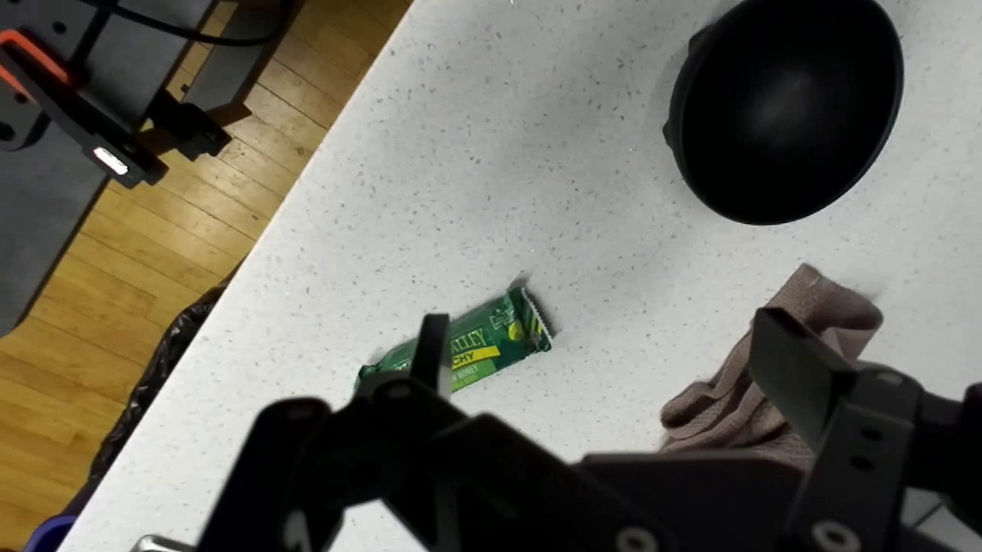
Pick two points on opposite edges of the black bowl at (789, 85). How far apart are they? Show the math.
Actual size ≈ 12.3 cm
Edge pixels: (670, 112), (897, 112)
Size in pixels = 897 - 670 = 227 px
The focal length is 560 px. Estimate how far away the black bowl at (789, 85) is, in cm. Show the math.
Depth = focal length * actual size / size in pixels = 560 * 12.3 / 227 = 30.3 cm
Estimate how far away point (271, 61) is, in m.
1.097
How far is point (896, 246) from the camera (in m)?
0.405
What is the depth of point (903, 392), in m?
0.107
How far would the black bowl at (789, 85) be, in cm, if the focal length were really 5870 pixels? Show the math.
Depth = focal length * actual size / size in pixels = 5870 * 12.3 / 227 = 318.1 cm
